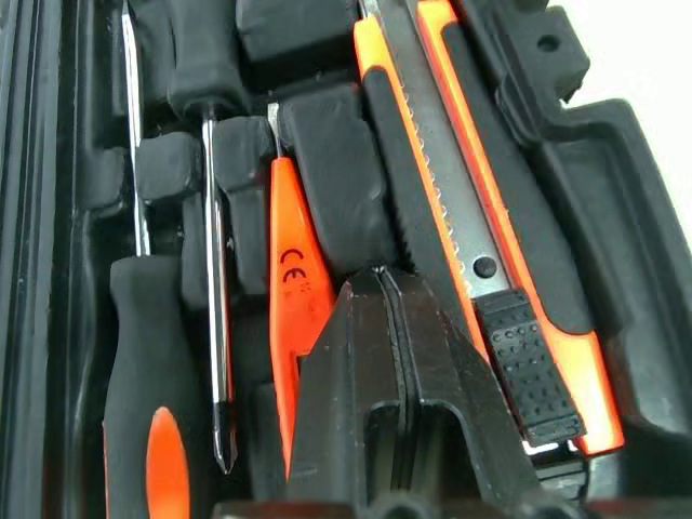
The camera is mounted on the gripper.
The estimated depth of the orange-and-black utility knife near (454, 184) from the camera is 10.5 cm.
From where the picture was taken, the black tool case near (616, 216) is about 8.8 cm away.
The scene depth at point (74, 504) is 9.4 cm.
The z-distance from the camera to the slim all-orange screwdriver near (293, 271) is 10.2 cm.
The distance from the camera to point (622, 468) is 8.3 cm.
Between point (297, 92) and point (236, 289), the one lying at greater depth is point (297, 92).
